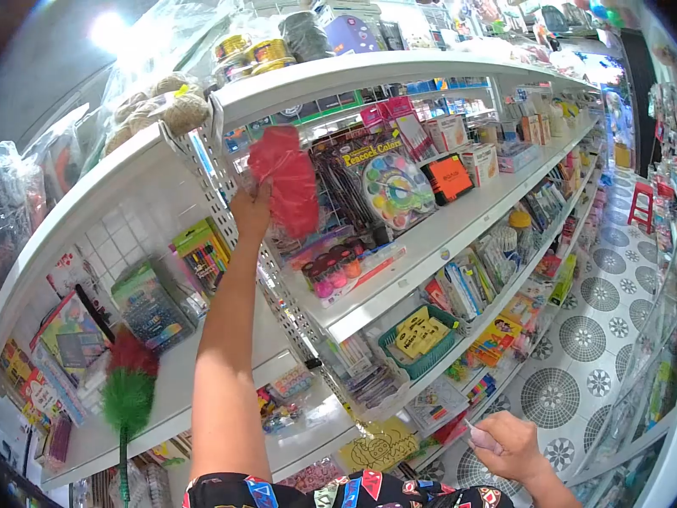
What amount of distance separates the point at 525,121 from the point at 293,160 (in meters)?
1.017

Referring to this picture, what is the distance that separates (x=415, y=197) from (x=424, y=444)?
108.6cm

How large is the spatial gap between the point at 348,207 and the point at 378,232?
139 millimetres

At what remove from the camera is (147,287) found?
0.442m

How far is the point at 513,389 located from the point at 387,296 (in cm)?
133.4

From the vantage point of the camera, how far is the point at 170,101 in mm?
242

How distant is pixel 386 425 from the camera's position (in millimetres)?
790

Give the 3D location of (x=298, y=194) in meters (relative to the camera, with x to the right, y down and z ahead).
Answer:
(-0.076, -0.113, 0.481)

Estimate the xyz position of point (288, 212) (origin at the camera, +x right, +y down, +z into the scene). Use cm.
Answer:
(-9.7, -8.0, 49.5)

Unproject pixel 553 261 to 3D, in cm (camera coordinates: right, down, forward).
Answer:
(122.0, 1.9, 110.1)

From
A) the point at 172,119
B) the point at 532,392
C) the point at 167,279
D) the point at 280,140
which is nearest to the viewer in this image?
the point at 172,119

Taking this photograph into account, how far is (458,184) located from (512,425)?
0.569 metres

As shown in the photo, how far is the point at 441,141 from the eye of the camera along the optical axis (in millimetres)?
679

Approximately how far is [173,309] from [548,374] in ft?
5.984

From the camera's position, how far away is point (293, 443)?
0.523m

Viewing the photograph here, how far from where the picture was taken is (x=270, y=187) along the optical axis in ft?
1.424

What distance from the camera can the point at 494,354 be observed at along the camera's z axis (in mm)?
848

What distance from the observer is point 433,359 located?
23.44 inches

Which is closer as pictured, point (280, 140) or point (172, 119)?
point (172, 119)

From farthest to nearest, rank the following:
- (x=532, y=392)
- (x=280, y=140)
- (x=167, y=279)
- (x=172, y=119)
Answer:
(x=532, y=392)
(x=167, y=279)
(x=280, y=140)
(x=172, y=119)

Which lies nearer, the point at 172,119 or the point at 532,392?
the point at 172,119

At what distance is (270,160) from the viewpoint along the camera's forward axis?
15.44 inches
